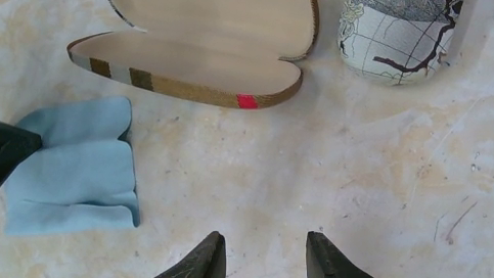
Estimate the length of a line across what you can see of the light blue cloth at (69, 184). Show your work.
Actual size ≈ 10.3 cm
Edges: (64, 105), (73, 231)
Apparent size = √((73 − 64)² + (231 − 105)²) = 126 px
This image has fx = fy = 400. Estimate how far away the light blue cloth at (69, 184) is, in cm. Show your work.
Distance = focal length × actual size / apparent size = 400 × 10.3 / 126 = 32.7 cm
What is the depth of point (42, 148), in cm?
32.9
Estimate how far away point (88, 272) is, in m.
0.305
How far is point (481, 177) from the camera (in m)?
0.216
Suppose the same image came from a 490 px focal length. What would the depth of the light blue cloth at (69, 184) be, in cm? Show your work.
Distance = focal length × actual size / apparent size = 490 × 10.3 / 126 = 40.1 cm
